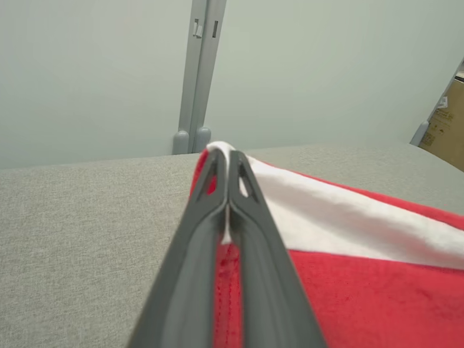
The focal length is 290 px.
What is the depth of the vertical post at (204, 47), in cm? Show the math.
Actual span ≈ 6.7 cm
Edges: (187, 45), (217, 49)
Apparent span = √((217 - 187)² + (49 - 45)²) = 30 px
Depth = focal length · actual span / apparent span = 290 · 6.7 / 30 = 64.8 cm
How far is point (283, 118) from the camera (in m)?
0.821
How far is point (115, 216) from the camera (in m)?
0.273
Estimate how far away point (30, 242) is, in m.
0.231
